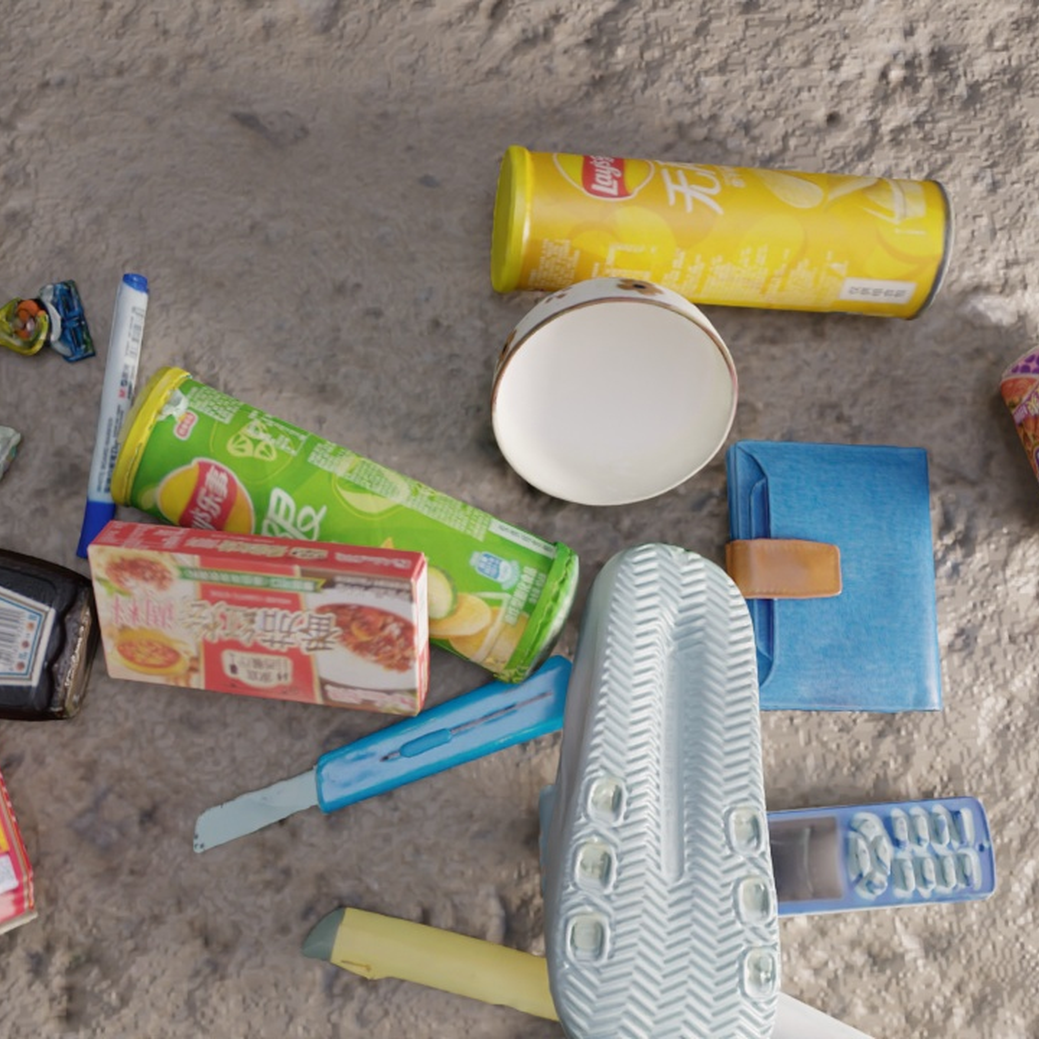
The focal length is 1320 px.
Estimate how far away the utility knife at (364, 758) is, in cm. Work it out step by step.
Opposite edges: (192, 846), (568, 687)
Real size parallel to the image plane ≈ 19.5 cm
Size in the image = √((568 − 192)² + (846 − 687)²) = 408 px
Distance = focal length × real size ÷ size in the image = 1320 × 19.5 ÷ 408 = 63.1 cm
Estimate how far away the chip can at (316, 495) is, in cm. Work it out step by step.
Opposite edges: (126, 421), (564, 625)
Real size parallel to the image plane ≈ 22.8 cm
Size in the image = √((564 − 126)² + (625 − 421)²) = 483 px
Distance = focal length × real size ÷ size in the image = 1320 × 22.8 ÷ 483 = 62.3 cm
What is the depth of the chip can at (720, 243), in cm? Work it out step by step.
Opposite edges: (492, 217), (950, 249)
Real size parallel to the image plane ≈ 22.6 cm
Size in the image = √((950 − 492)² + (249 − 217)²) = 459 px
Distance = focal length × real size ÷ size in the image = 1320 × 22.6 ÷ 459 = 65.0 cm
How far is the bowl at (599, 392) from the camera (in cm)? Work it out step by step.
Opposite edges: (491, 390), (738, 390)
Real size parallel to the image plane ≈ 11.9 cm
Size in the image = 738 − 491 = 247 px
Distance = focal length × real size ÷ size in the image = 1320 × 11.9 ÷ 247 = 63.6 cm
